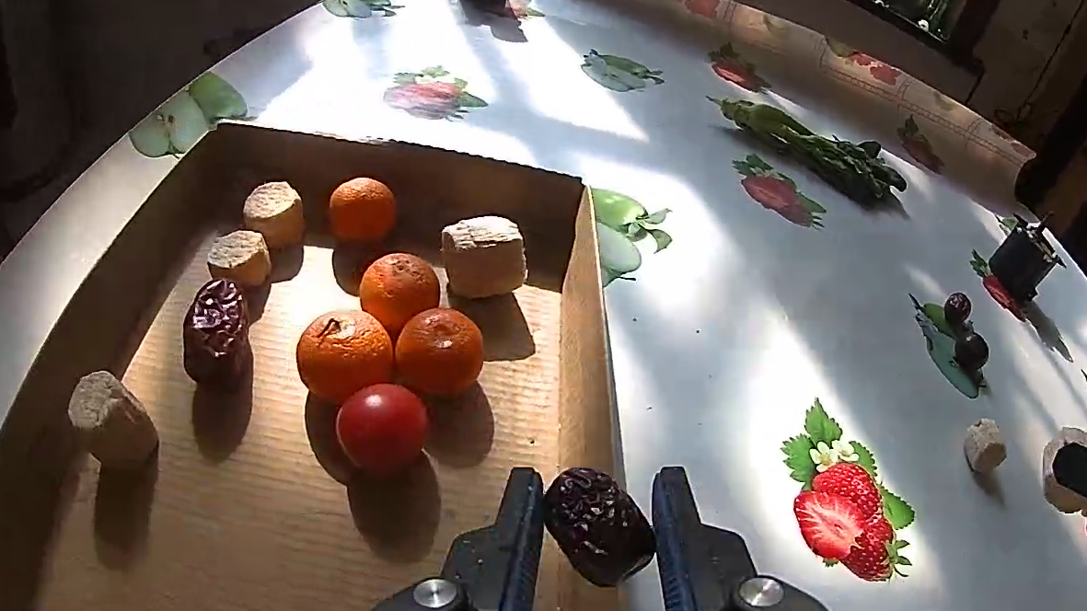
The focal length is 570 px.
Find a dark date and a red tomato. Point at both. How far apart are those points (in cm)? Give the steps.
Dark date: pixel (593, 520), depth ≈ 11.7 cm
Red tomato: pixel (383, 420), depth ≈ 16.9 cm
Gap across the image ≈ 6.8 cm
Depth gap = 16.9 − 11.7 = 5.2 cm
Distance = √(gap across the image² + depth gap²) = √(6.8² + 5.2²) = 8.6 cm
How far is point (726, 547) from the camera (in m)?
0.09
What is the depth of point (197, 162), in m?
0.22
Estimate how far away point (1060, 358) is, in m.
0.41
